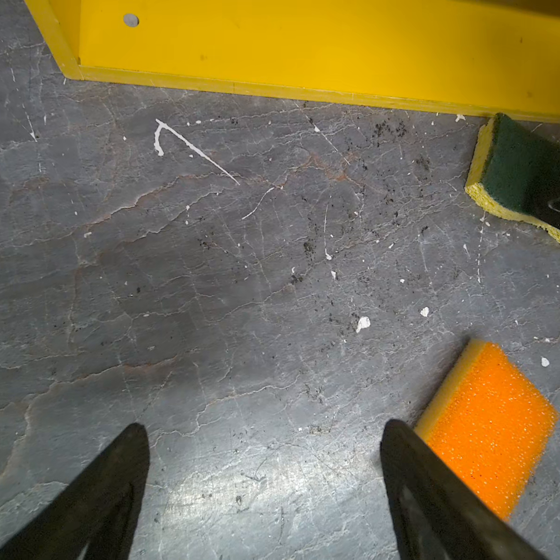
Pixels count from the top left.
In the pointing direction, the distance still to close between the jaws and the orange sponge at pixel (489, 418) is 8cm.
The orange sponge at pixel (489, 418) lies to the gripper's right.
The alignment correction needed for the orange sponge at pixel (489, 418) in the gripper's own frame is 15cm to the right and 9cm down.
